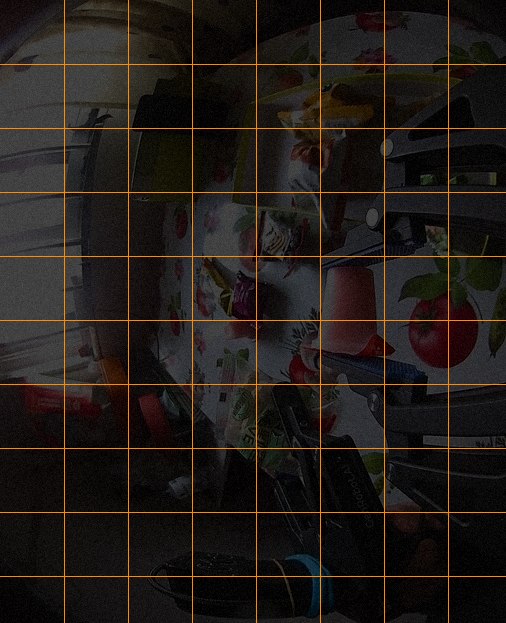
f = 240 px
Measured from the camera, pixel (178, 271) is 523 mm away.
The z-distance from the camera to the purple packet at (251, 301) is 303 mm.
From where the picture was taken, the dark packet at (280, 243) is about 251 mm away.
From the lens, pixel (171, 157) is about 343 mm away.
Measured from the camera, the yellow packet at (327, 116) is 138 mm away.
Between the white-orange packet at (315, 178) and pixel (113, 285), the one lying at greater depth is pixel (113, 285).
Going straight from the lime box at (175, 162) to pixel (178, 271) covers 249 mm.
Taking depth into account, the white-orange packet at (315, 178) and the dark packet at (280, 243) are 95 mm apart.
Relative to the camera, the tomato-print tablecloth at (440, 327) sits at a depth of 167 mm.
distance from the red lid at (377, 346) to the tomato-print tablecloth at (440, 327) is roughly 123 mm
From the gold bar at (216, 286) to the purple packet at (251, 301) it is 78 mm.
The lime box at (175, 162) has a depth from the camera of 354 mm.
